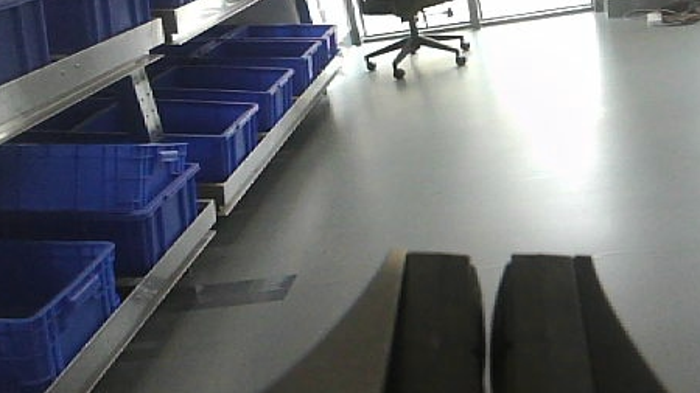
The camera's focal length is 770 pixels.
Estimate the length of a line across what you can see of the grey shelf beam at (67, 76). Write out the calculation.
Real size ≈ 9.8 cm
Edges: (60, 61), (79, 100)
Apparent size = √((79 - 60)² + (100 - 61)²) = 43 px
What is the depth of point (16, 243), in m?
1.725
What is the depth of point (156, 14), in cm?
220.1
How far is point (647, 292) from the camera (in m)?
1.843
